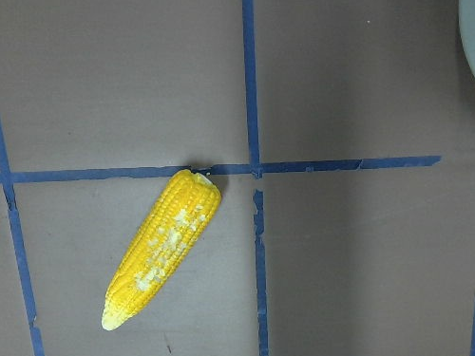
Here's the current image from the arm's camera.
the corn width, estimated: 5 cm.
